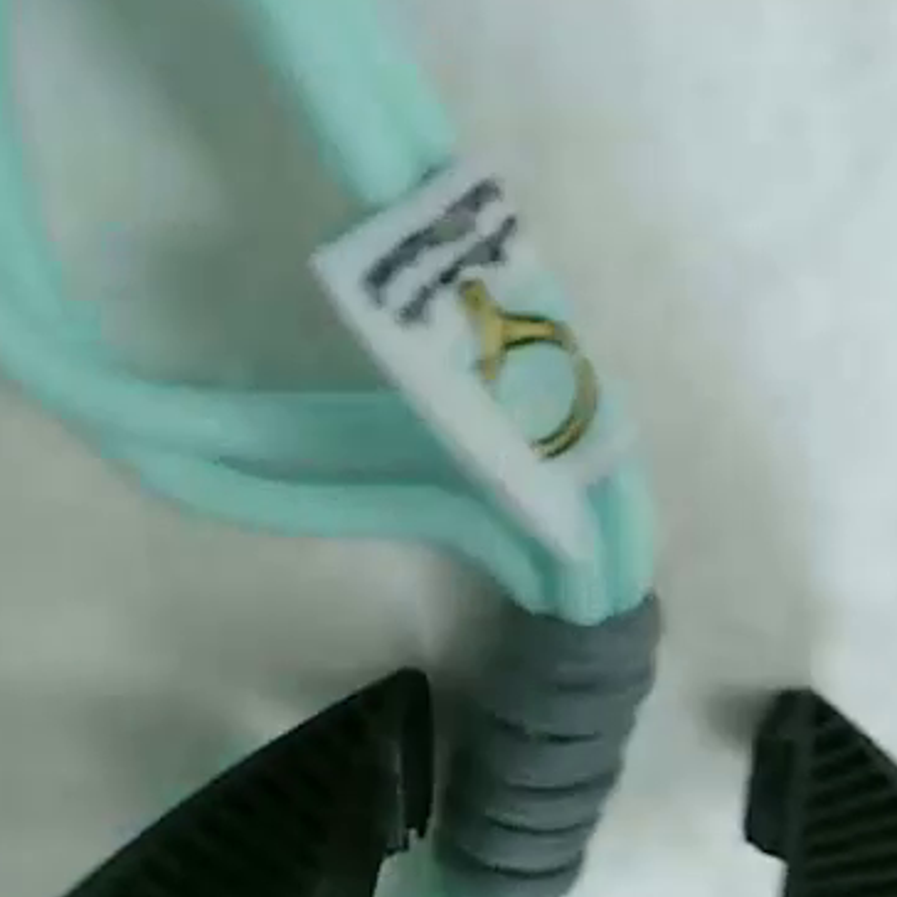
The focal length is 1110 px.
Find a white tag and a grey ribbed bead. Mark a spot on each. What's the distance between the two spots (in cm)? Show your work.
White tag: at (469, 316), depth ≈ 10.0 cm
Grey ribbed bead: at (543, 735), depth ≈ 12.6 cm
Difference across the image ≈ 4.3 cm
Depth difference = 12.6 − 10.0 = 2.6 cm
Straight-line distance = √(difference across the image² + depth difference²) = √(4.3² + 2.6²) = 5.0 cm
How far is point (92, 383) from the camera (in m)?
0.116
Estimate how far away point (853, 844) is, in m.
0.101
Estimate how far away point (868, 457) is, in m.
0.125
